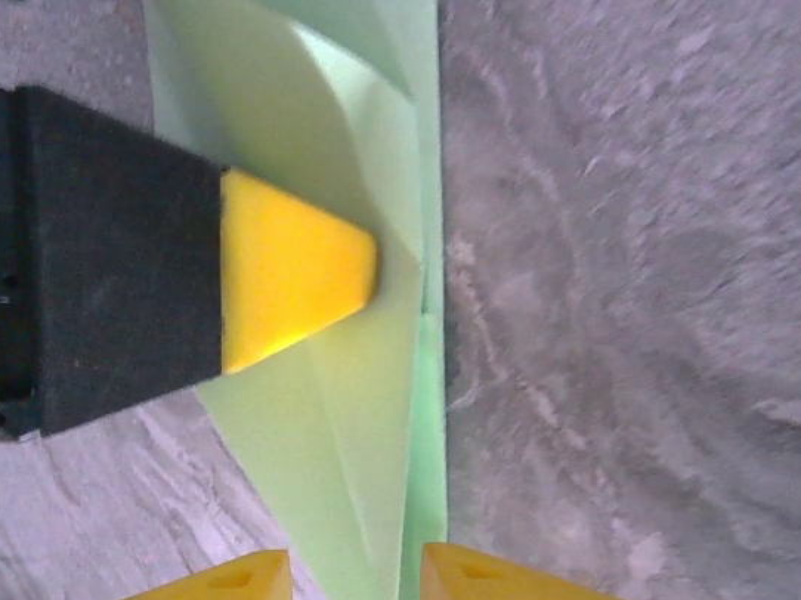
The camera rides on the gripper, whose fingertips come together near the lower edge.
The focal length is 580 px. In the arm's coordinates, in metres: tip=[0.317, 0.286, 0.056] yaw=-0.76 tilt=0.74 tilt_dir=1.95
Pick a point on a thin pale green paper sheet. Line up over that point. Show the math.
Thin pale green paper sheet: at (311, 95)
Where the gripper would land: (473, 497)
Error right in the image ≈ -0.039 m
Error up in the image ≈ 0.087 m
Image right, in the arm's axes = (cos(yaw), sin(yaw)) = (cos(-0.76), sin(-0.76)) = (0.725, -0.689)
Image up, in the arm's axes = (-sin(yaw), cos(yaw)) = (0.689, 0.725)
Move = error right × image right + error up × image up = -0.039 × (0.725, -0.689) + 0.087 × (0.689, 0.725) = (0.032, 0.090) m
Goal = tip + move = (0.317, 0.286) + (0.032, 0.090) = (0.349, 0.376) m
Distance to move = √(0.032² + 0.090²) = 0.096 m
Already lined up (within 0.02 m)? 0.096 ≥ 0.02, so no
